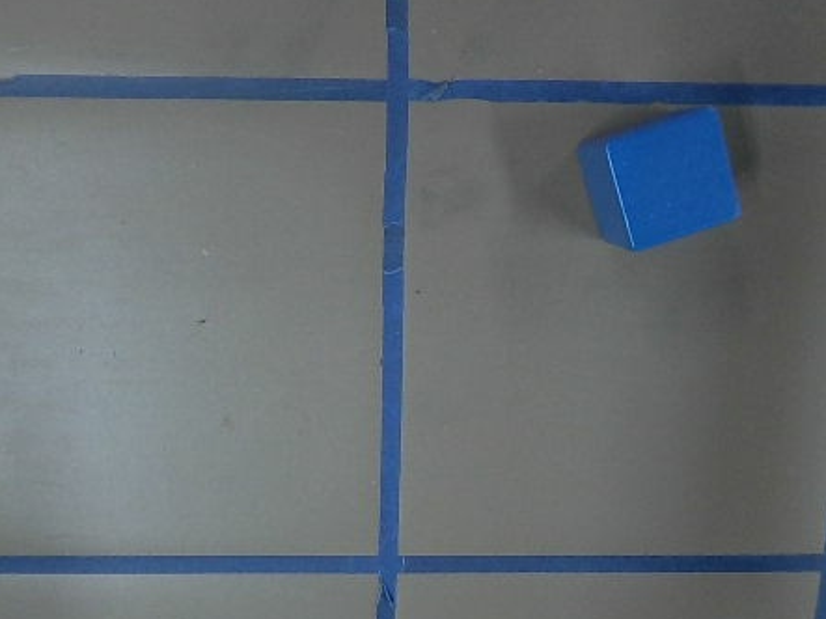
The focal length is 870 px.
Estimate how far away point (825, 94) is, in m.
0.409
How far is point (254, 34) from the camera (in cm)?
39.5
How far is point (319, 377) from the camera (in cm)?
43.4
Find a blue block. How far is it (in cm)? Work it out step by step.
Pixel: (659, 176)
Edges: (591, 202), (728, 160)
Apparent size = sqrt((728 - 591)^2 + (202 - 160)^2) = 143 px
Real size ≈ 6.3 cm
Depth = focal length * real size / apparent size = 870 * 6.3 / 143 = 38.3 cm
